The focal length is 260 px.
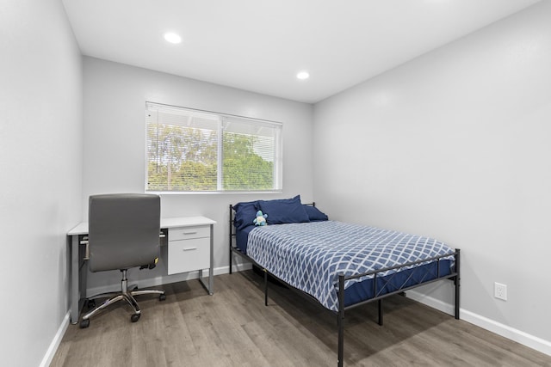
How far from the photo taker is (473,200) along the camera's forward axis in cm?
233

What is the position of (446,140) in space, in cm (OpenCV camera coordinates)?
(164, -41, 252)

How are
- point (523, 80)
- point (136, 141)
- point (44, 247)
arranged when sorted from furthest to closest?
point (136, 141)
point (523, 80)
point (44, 247)

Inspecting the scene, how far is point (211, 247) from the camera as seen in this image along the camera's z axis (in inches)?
113

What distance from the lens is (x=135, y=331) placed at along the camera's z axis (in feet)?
7.07

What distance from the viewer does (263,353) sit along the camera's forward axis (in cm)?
187

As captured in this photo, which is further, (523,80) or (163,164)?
(163,164)

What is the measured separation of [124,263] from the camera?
2.29 m

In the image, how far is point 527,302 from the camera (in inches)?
78.9

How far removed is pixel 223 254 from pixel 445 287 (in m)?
2.58

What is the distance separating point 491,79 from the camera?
2.22 meters

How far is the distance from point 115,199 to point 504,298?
3312 millimetres

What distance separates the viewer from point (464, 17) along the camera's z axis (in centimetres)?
215

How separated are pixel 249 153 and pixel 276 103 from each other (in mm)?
901

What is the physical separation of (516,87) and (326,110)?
2.34 metres

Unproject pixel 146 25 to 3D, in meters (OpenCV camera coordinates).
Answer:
(-1.12, -1.38, 2.29)

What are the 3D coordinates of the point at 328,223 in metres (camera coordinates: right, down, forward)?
(0.70, 0.53, 3.48)

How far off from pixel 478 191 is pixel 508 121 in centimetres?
60

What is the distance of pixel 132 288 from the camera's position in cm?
296

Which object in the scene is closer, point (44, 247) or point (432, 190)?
point (44, 247)

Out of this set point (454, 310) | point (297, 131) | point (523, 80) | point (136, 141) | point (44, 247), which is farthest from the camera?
point (297, 131)

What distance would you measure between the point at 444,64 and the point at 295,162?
2289 mm
